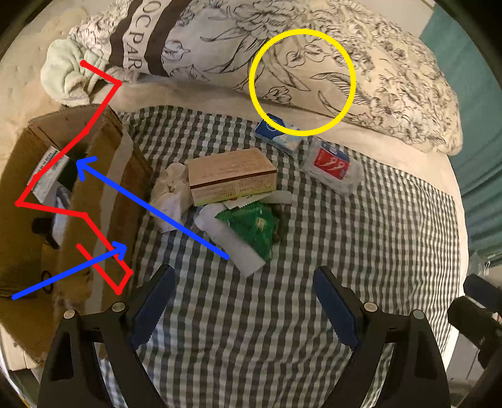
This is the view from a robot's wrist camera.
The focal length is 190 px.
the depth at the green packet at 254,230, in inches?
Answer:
roughly 8.6 in
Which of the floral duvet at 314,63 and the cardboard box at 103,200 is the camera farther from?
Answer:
the floral duvet
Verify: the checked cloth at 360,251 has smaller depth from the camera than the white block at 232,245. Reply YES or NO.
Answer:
NO
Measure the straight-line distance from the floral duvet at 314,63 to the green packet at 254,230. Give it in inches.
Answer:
roughly 10.7 in
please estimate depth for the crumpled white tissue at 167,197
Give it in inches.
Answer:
roughly 8.3 in
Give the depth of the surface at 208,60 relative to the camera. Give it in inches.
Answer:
roughly 9.3 in
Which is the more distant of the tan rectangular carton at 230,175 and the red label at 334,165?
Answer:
the red label
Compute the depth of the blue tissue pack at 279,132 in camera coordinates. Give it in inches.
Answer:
roughly 11.3 in
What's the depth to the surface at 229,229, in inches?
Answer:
roughly 8.6 in
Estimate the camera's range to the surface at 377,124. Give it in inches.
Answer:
roughly 11.4 in
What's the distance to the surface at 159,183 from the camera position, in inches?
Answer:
roughly 8.7 in
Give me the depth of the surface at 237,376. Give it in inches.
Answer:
roughly 7.4 in
